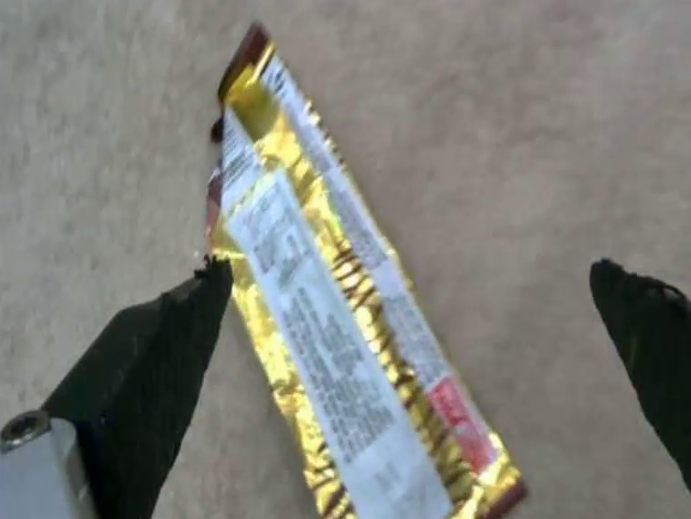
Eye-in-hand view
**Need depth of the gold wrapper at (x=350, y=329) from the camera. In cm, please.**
About 19.3 cm.

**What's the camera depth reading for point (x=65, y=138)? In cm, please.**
The depth is 24.9 cm.

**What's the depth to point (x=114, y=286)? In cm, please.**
I'd say 22.8 cm.

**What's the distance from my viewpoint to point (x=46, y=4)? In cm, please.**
I'd estimate 27.1 cm.

